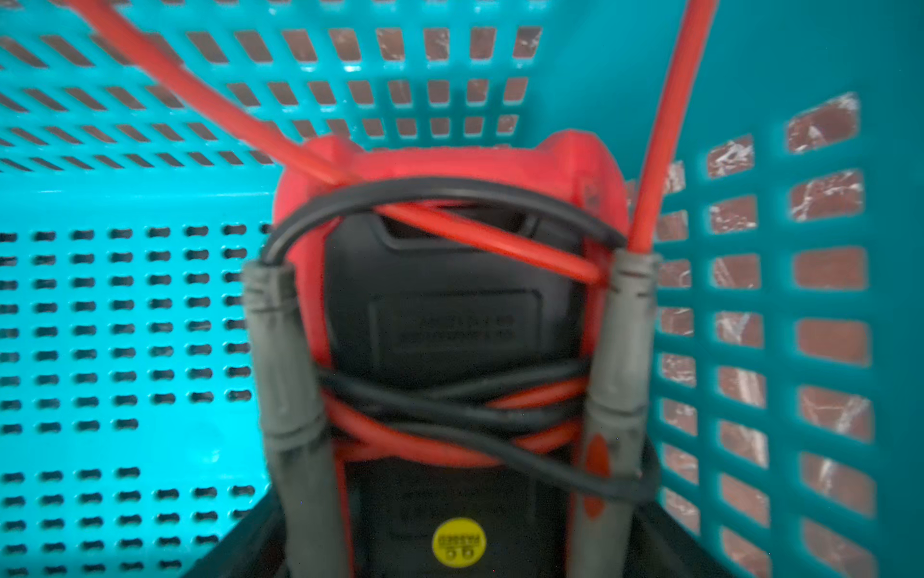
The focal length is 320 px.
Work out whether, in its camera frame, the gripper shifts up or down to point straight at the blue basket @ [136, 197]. Up.
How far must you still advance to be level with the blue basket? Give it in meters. 0.066 m.
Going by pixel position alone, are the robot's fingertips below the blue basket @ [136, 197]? Yes.
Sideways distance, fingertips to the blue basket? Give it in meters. Left 0.128 m.
